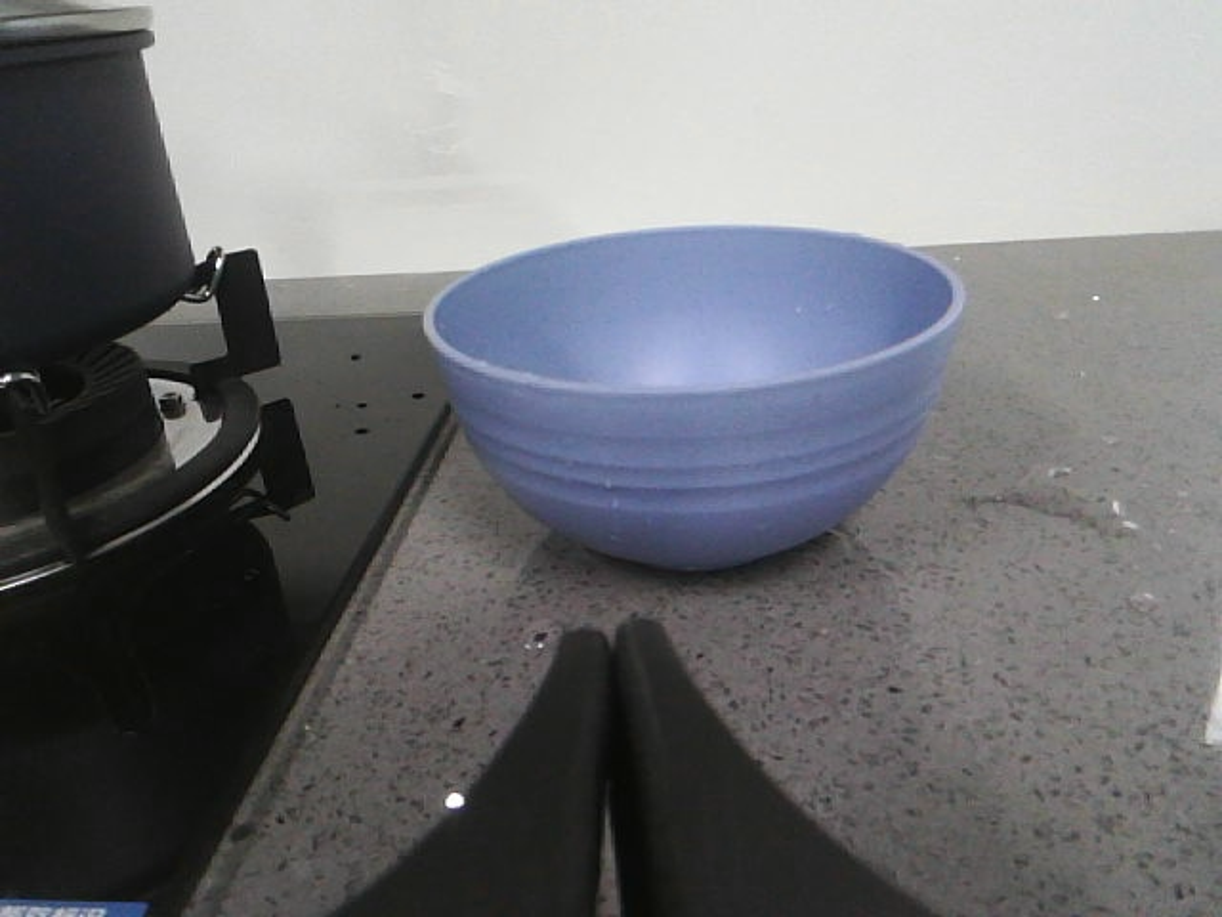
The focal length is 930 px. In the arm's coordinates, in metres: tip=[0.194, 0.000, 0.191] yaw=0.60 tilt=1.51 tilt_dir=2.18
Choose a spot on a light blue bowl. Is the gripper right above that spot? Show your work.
Light blue bowl: pixel (694, 396)
Spot straight below the gripper: below the image
Gap right in the image ≈ 0.017 m
Gap up in the image ≈ 0.094 m
Image right, in the arm's axes = (cos(yaw), sin(yaw)) = (cos(0.60), sin(0.60)) = (0.825, 0.565)
Image up, in the arm's axes = (-sin(yaw), cos(yaw)) = (-0.565, 0.825)
Move = gap right × image right + gap up × image up = 0.017 × (0.825, 0.565) + 0.094 × (-0.565, 0.825) = (-0.039, 0.087) m
Target = tip + move = (0.194, 0.000) + (-0.039, 0.087) = (0.155, 0.087) m
Distance to move = √((-0.039)² + 0.087²) = 0.095 m
Lined up (within 0.02 m)? 0.095 ≥ 0.02, so no
